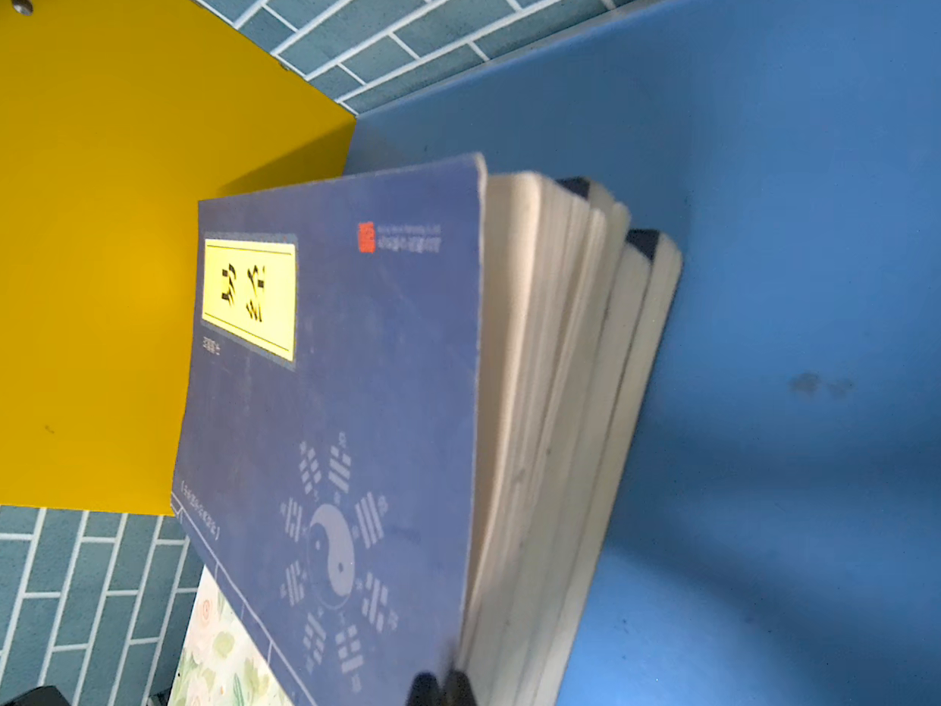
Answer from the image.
Input: how far do my fingers have to go to hit the blue board at 875,326, each way
Round it.
Output: 0.08m to the right / 0.06m up / 0.03m forward
